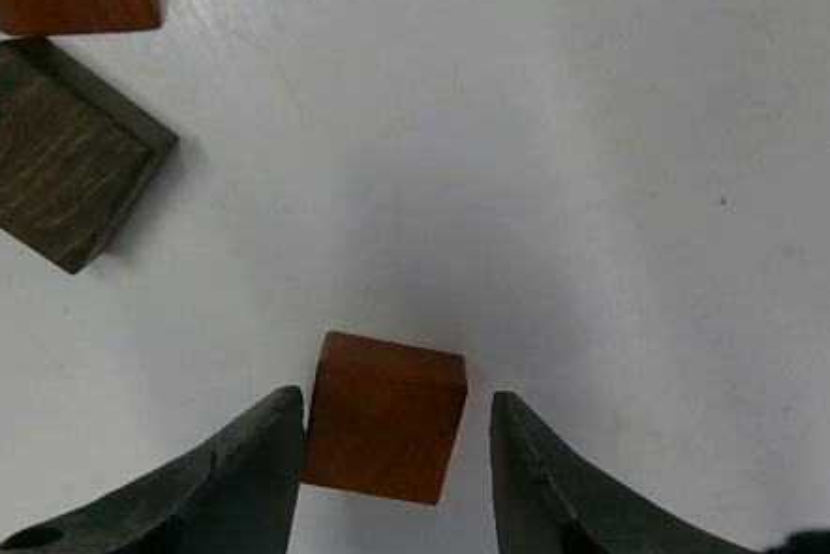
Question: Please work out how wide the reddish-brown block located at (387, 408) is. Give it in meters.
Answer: About 0.027 m.

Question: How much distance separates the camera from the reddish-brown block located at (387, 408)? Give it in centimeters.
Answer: About 14.0 cm.

